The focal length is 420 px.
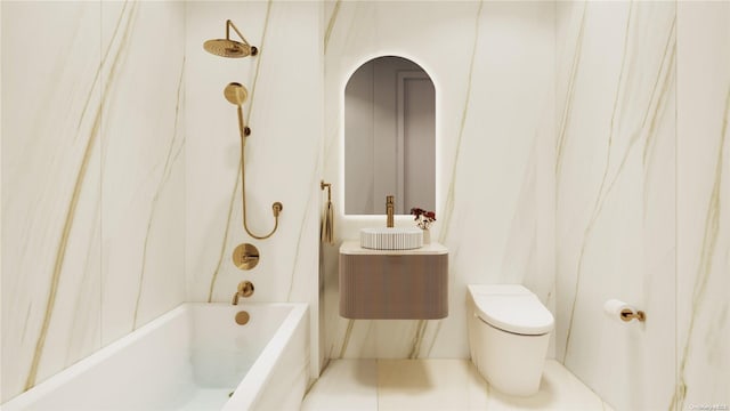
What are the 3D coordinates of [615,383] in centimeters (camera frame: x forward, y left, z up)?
(176, -105, -74)

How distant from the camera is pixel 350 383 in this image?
2076 mm

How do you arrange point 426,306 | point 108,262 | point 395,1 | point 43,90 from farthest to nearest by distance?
point 395,1, point 426,306, point 108,262, point 43,90

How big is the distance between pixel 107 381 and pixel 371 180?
152 centimetres

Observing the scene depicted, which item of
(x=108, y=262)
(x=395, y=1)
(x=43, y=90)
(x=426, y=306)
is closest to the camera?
(x=43, y=90)

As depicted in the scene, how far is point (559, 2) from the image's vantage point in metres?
2.30

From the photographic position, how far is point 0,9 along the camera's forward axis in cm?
108

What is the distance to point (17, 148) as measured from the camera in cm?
114

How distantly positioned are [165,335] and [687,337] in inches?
75.0

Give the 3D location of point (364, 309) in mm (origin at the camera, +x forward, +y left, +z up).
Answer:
(1854, 3, -461)

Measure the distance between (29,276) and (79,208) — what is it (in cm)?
27

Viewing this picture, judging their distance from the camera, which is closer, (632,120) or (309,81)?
(632,120)

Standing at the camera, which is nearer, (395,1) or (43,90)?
(43,90)

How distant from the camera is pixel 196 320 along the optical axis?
2.04 metres

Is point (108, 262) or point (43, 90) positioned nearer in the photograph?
point (43, 90)

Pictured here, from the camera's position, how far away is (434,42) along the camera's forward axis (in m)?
2.36

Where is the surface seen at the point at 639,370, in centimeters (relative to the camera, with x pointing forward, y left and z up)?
(159, -104, -62)

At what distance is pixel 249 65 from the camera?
2113mm

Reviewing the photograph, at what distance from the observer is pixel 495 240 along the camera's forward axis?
2346mm

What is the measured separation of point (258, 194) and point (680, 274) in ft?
5.73

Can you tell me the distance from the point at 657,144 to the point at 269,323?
177 centimetres

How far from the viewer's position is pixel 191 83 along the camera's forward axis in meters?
2.12

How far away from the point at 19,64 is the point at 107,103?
0.35 meters
